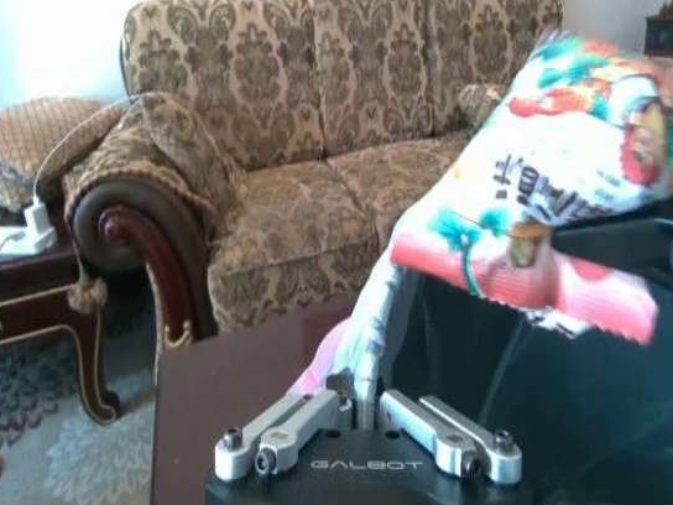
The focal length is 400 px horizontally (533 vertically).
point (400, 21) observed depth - 1.80 m
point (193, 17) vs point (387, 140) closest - Point (193, 17)
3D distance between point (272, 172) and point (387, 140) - 0.55 m
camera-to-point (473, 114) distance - 1.80 m
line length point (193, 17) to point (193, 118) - 0.49 m
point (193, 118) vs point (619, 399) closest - Point (619, 399)
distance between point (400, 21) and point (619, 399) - 1.75 m
